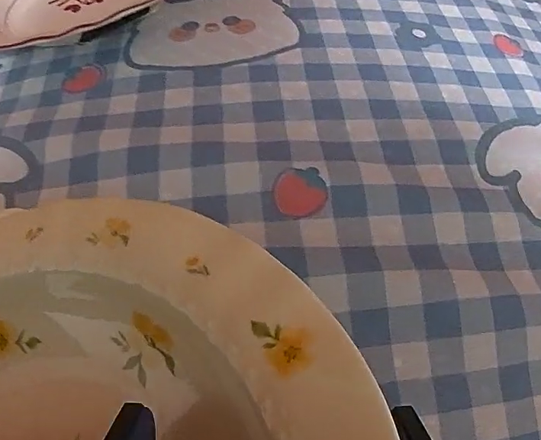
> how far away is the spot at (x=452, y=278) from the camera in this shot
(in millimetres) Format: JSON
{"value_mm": 179}
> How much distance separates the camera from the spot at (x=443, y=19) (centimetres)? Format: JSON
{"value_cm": 27.7}
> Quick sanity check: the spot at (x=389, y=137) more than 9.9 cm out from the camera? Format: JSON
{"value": true}
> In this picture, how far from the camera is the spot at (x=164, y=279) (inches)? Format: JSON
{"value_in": 4.3}
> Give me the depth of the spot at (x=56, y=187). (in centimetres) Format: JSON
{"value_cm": 20.2}
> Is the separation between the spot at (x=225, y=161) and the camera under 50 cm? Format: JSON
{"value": true}
